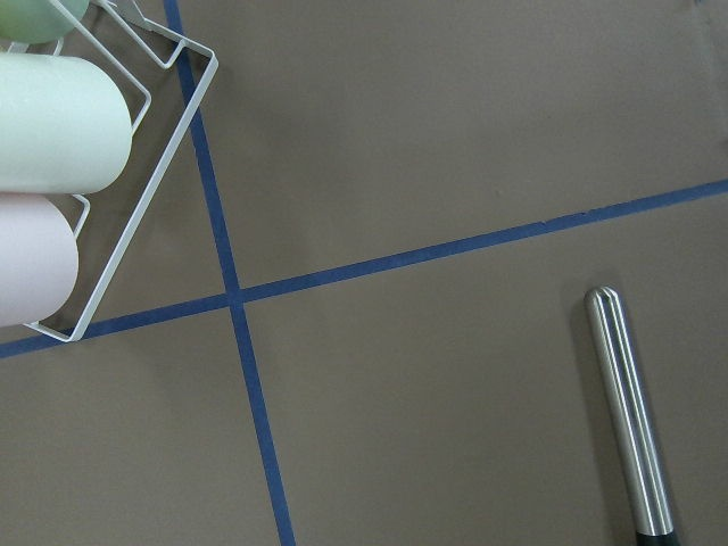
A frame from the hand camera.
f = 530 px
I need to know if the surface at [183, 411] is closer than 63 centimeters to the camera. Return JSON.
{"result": true}
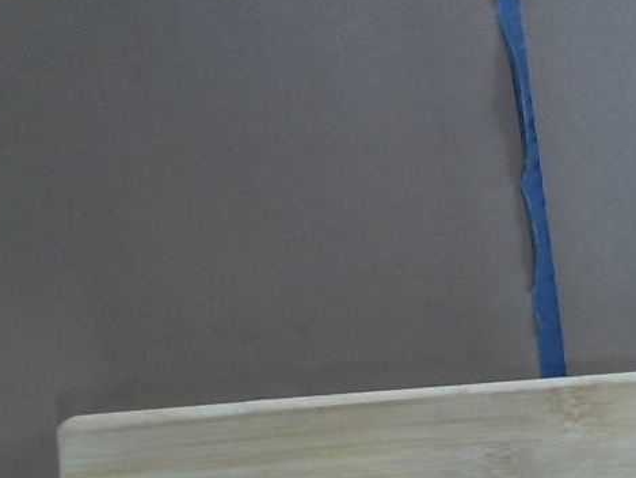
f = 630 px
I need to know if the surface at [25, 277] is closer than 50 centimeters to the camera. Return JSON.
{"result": true}
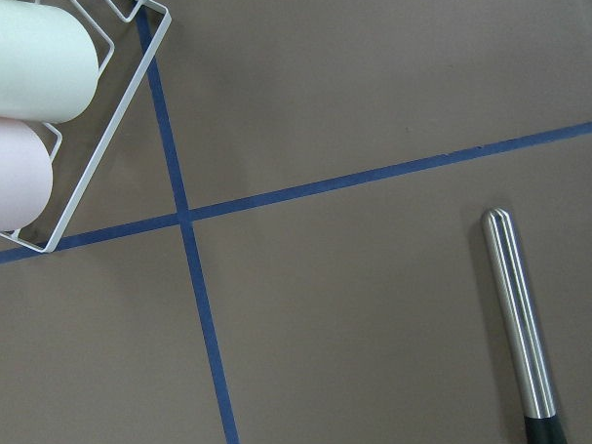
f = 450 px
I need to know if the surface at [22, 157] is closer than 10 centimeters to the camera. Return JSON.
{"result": false}
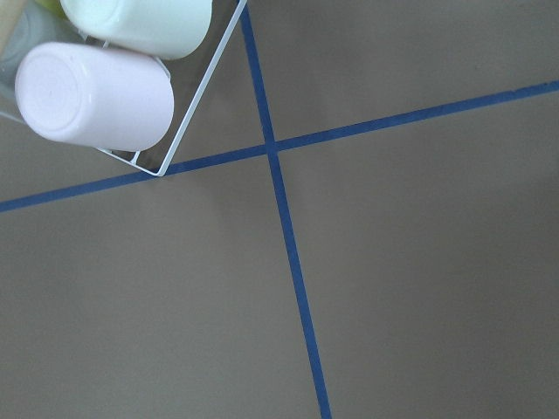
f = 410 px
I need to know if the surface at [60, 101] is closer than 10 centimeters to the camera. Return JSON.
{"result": false}
